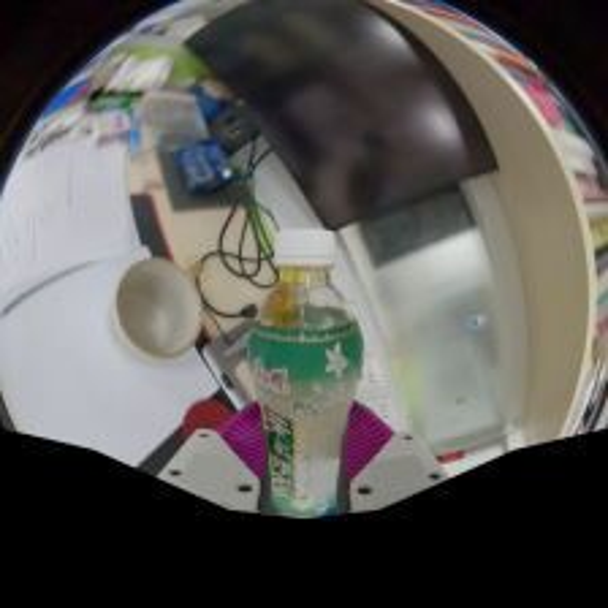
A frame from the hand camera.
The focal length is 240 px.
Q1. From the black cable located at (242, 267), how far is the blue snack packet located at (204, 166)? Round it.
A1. 8 in

